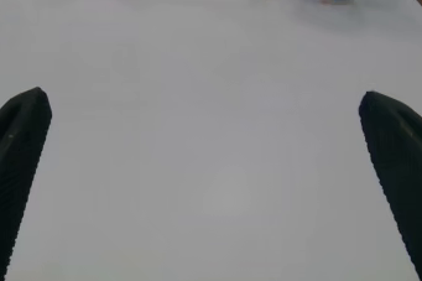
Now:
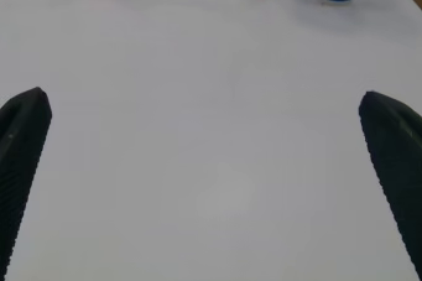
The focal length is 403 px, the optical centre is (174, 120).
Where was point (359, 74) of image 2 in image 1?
[359, 73]
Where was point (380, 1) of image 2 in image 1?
[382, 0]
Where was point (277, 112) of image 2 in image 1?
[278, 111]
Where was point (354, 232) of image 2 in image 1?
[356, 233]
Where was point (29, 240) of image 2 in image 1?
[26, 242]
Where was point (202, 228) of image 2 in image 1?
[202, 230]
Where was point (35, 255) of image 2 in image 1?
[33, 257]
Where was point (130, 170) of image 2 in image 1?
[129, 170]
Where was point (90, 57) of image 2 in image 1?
[90, 56]
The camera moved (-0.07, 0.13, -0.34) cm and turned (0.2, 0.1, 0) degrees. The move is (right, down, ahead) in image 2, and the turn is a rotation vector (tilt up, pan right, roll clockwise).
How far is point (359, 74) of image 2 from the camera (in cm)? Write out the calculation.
Match in image 1: (359, 73)
Lens distortion: small
Without the rotation = (359, 73) rotated by (-0.2, -0.1, 0) degrees = (358, 74)
Parallax in x = 358 - 359 = -1 px, too small to triangulate
Depth ≈ 39.2 cm
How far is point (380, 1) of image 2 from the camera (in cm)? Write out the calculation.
Match in image 1: (382, 0)
Lens distortion: small
Without the rotation = (382, 0) rotated by (-0.2, -0.1, 0) degrees = (381, 2)
Parallax in x = 381 - 380 = 1 px, too small to triangulate
Depth ≈ 50.7 cm
